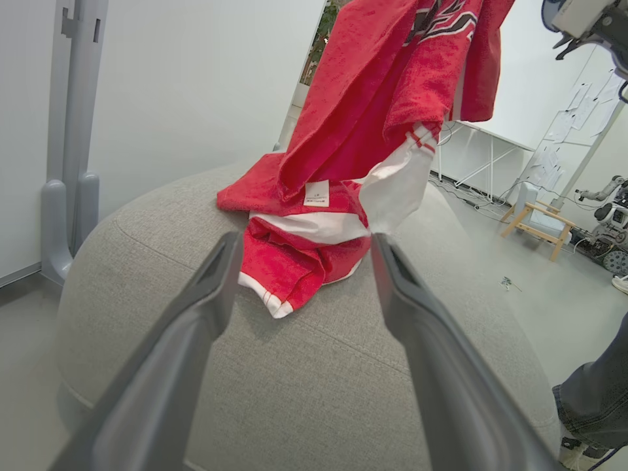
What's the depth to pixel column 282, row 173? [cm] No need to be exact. Somewhere near 29 centimeters.
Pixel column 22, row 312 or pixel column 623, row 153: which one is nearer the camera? Pixel column 22, row 312 is in front.
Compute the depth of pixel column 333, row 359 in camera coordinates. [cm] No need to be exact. 28 centimeters or so.
